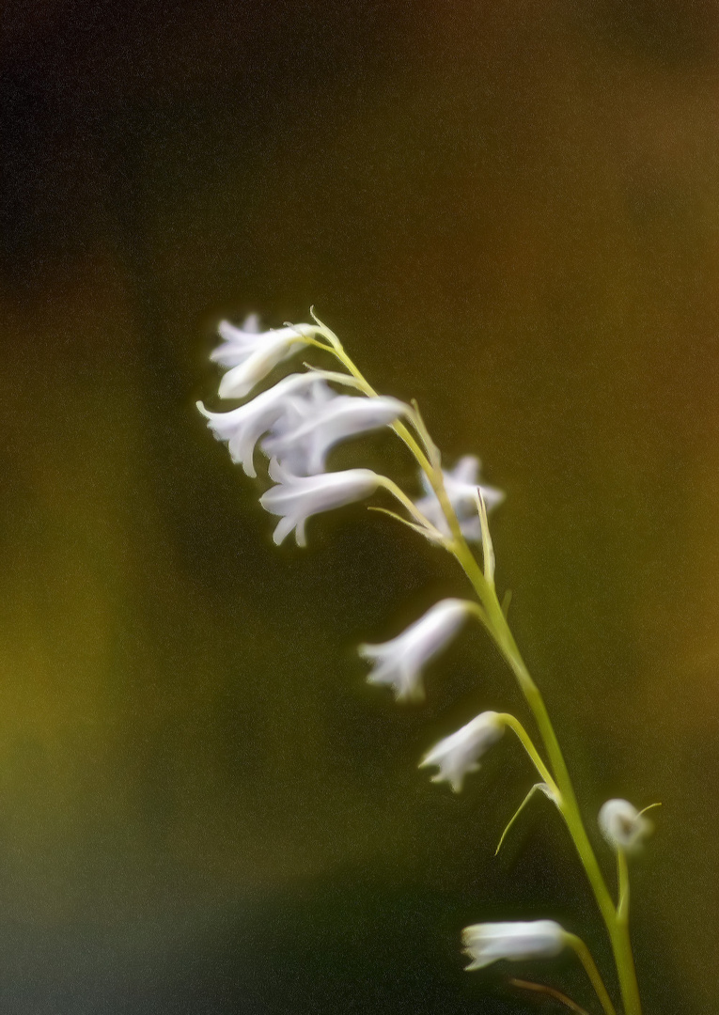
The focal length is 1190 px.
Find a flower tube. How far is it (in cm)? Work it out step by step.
Position in the image: (331, 430)
Opposite edges: (273, 457), (398, 398)
Size in the image = sqrt((398 - 273)^2 + (457 - 398)^2) = 138 px
True size ≈ 1.9 cm
Distance from the camera = focal length * true size / size in the image = 1190 * 1.9 / 138 = 16.4 cm
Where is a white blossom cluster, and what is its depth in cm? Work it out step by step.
Position in the image: (310, 492)
Opposite edges: (254, 320), (574, 944)
Size in the image = sqrt((574 - 254)^2 + (944 - 320)^2) = 701 px
True size ≈ 9.9 cm
Distance from the camera = focal length * true size / size in the image = 1190 * 9.9 / 701 = 16.8 cm
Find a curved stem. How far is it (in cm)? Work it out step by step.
Position in the image: (530, 751)
Opposite edges: (505, 711), (558, 804)
Size in the image = sqrt((558 - 505)^2 + (804 - 711)^2) = 107 px
True size ≈ 1.5 cm
Distance from the camera = focal length * true size / size in the image = 1190 * 1.5 / 107 = 16.7 cm
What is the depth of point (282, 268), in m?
0.186
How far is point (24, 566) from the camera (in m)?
0.189
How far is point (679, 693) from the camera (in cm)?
17.0
